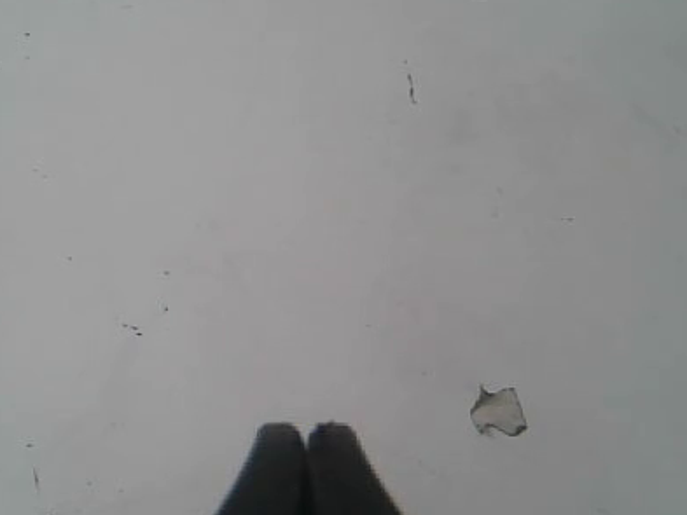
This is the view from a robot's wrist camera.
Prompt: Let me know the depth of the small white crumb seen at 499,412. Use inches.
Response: It's 12.3 in away.

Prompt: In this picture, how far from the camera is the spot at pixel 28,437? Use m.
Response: The camera is 0.270 m from the spot at pixel 28,437.

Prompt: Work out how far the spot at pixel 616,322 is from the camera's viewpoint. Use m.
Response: Its depth is about 0.354 m.

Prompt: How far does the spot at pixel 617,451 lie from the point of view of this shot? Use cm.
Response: It's roughly 30.9 cm from the lens.

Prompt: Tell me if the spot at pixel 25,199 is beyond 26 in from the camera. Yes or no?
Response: No.

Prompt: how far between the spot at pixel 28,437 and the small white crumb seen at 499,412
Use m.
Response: Roughly 0.161 m in a straight line.

